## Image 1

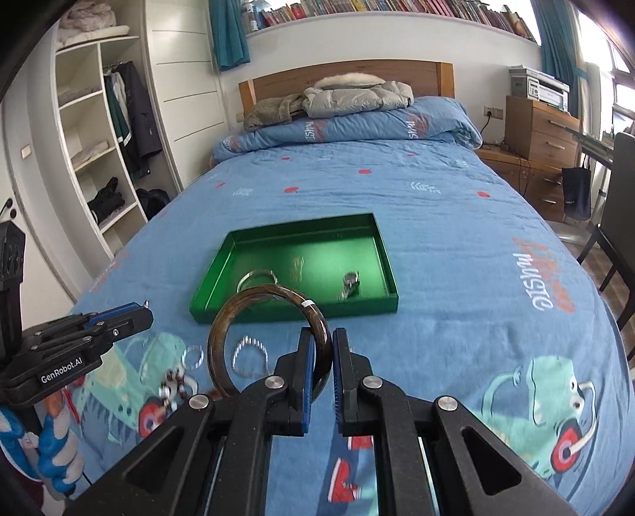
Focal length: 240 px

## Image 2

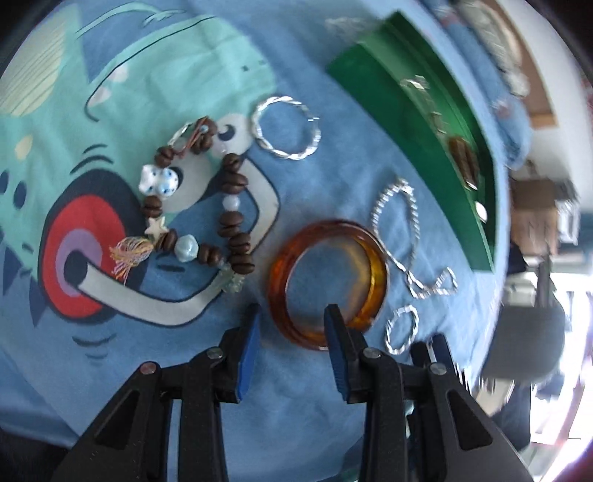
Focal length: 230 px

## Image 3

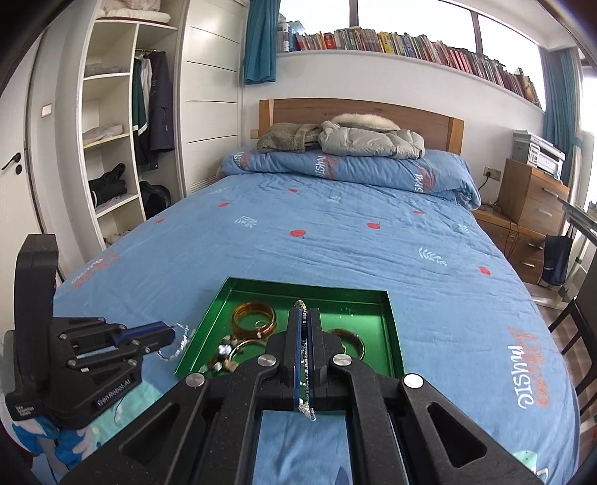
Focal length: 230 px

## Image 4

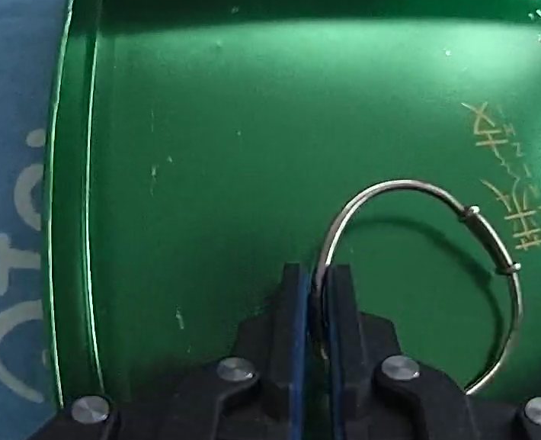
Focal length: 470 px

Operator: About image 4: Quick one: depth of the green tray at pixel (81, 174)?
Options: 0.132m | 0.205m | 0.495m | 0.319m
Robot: 0.132m
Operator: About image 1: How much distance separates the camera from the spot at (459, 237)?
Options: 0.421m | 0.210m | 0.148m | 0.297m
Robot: 0.421m
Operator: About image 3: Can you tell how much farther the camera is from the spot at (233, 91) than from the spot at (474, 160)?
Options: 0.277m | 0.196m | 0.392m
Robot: 0.196m
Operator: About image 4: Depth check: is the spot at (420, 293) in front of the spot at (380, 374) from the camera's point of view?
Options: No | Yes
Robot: No
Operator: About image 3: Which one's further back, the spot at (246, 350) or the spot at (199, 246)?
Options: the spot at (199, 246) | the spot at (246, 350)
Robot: the spot at (199, 246)
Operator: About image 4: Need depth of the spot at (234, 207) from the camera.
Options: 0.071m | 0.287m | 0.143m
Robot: 0.143m
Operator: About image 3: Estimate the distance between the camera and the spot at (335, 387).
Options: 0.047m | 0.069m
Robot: 0.069m
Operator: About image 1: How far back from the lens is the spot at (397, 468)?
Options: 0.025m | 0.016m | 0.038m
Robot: 0.038m
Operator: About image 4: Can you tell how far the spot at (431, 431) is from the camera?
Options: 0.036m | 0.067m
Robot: 0.067m
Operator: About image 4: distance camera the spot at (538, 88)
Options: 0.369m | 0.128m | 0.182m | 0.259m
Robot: 0.182m
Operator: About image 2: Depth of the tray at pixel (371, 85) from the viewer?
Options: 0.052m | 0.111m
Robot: 0.111m
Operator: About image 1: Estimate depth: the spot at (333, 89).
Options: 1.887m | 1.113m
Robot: 1.113m
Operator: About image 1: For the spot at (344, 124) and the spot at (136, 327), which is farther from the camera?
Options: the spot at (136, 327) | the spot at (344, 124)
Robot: the spot at (344, 124)
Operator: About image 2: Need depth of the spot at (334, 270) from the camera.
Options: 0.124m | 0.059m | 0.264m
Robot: 0.124m
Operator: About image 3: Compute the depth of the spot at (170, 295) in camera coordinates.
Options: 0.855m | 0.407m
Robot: 0.407m
